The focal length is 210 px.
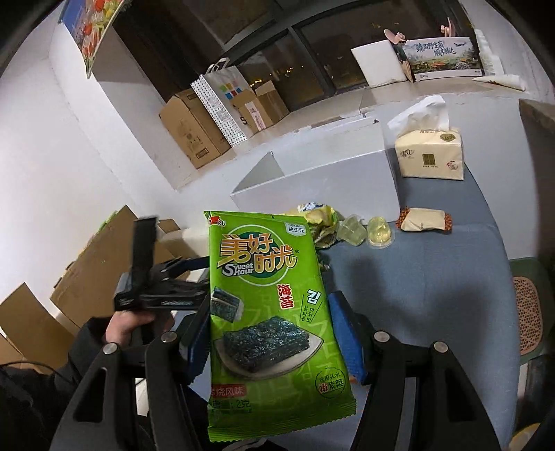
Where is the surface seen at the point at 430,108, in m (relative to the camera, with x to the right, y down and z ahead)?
(0.269, -0.224, 0.236)

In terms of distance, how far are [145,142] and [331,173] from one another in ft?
3.247

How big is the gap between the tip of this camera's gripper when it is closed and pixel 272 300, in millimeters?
25

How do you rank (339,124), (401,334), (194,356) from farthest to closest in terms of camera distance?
1. (339,124)
2. (401,334)
3. (194,356)

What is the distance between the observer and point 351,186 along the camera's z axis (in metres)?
0.284

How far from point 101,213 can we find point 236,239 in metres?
1.525

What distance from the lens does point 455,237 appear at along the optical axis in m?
0.210

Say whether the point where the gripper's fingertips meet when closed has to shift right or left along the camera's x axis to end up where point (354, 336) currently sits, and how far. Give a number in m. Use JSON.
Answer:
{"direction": "right", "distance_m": 0.032}

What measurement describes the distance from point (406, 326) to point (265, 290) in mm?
177

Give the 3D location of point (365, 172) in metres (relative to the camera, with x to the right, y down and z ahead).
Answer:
(0.125, -0.091, 0.259)

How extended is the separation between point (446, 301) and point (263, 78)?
1.219 meters

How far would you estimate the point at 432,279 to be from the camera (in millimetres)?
199

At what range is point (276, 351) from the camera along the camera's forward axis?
0.090m

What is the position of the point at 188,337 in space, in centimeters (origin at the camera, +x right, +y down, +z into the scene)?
(-3.4, 3.9, 7.4)

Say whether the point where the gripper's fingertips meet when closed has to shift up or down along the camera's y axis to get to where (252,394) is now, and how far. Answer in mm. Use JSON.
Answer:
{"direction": "down", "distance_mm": 32}

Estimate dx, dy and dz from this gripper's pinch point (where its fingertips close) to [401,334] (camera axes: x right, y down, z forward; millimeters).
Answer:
(134, 63, 50)

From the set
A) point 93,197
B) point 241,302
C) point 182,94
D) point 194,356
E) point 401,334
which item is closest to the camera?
point 194,356

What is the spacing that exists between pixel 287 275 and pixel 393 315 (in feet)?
0.544

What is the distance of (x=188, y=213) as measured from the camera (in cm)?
108.9

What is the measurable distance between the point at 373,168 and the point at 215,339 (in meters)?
0.267

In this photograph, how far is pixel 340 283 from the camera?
27.3 cm

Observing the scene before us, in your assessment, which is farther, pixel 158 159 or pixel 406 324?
pixel 158 159

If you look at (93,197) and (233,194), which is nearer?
(233,194)

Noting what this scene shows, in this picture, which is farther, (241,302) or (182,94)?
(182,94)

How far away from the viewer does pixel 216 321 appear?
9.4 cm

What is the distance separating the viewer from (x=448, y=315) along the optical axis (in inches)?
6.24

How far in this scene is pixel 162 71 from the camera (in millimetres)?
887
